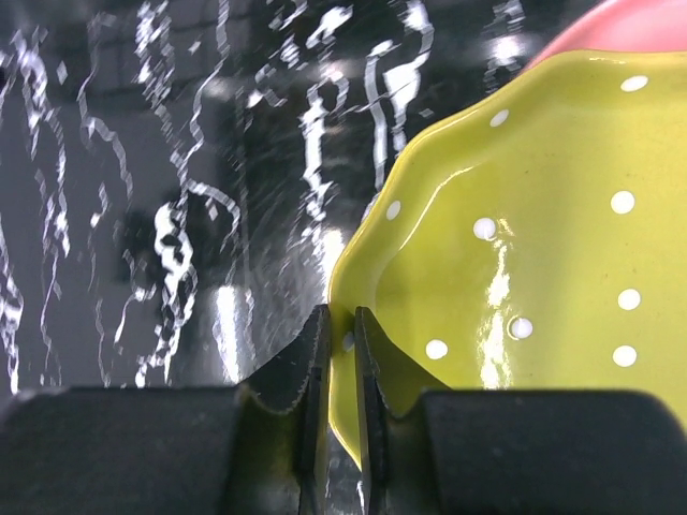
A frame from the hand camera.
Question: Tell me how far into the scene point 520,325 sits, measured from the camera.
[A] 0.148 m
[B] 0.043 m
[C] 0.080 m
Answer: [A] 0.148 m

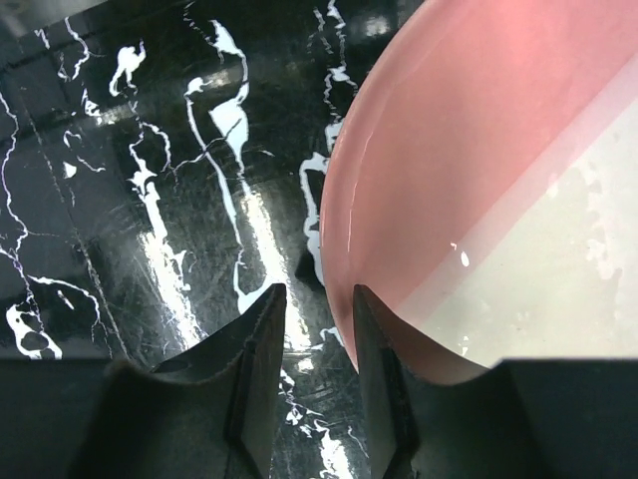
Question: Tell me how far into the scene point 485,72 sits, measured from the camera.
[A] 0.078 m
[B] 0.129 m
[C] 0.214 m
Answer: [B] 0.129 m

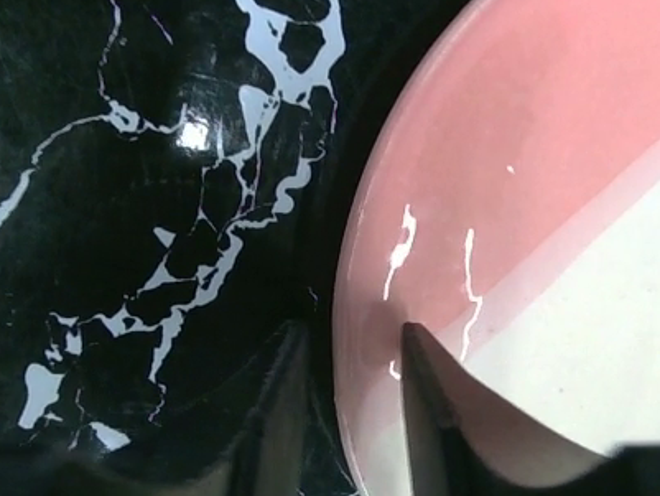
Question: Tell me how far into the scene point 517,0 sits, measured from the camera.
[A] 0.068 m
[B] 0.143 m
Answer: [B] 0.143 m

